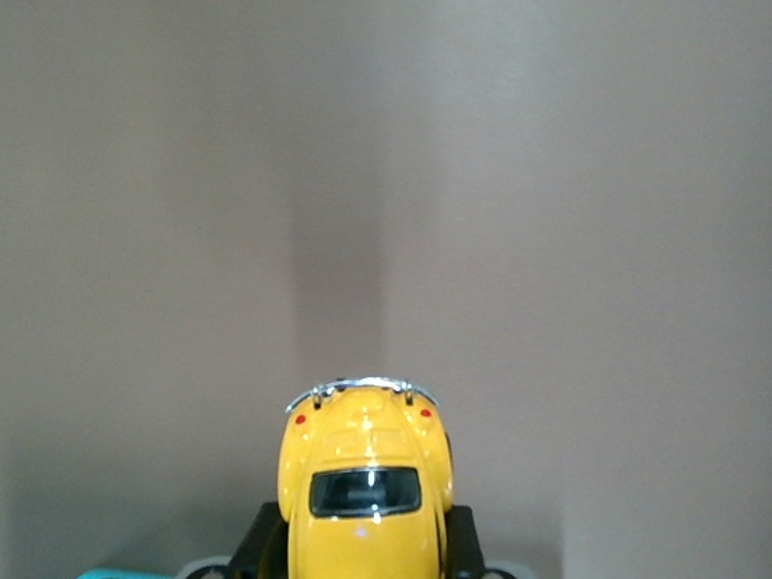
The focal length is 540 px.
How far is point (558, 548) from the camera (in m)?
0.33
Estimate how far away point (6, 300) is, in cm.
31.3
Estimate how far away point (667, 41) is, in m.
0.29
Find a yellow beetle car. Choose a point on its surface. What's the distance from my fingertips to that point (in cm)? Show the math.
Where the fingertips would meet: pixel (369, 536), depth ≈ 16.4 cm
Yellow beetle car: pixel (366, 459), depth ≈ 13.4 cm
Ahead = object depth - fingertip depth = 13.4 - 16.4 = -3.0 cm
Right of the fingertips ≈ 0.1 cm
Down from the fingertips ≈ -3.0 cm
Straight-line distance = sqrt(ahead^2 + right^2 + down^2) = sqrt((-3.0)^2 + 0.1^2 + (-3.0)^2) = 4.2 cm
